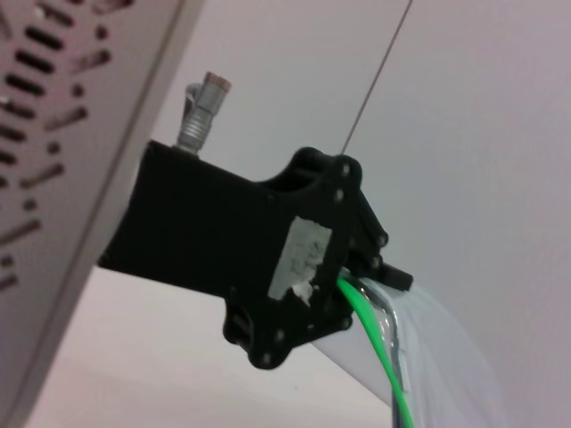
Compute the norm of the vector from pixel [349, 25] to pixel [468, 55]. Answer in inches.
Around 6.3 in.

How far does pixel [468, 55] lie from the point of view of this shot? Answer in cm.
Around 49.2 cm.

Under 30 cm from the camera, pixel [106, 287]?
No.

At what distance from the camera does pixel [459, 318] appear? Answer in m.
Around 0.454 m.

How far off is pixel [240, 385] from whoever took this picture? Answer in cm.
Around 40.0 cm.

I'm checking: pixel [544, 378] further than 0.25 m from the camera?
Yes.

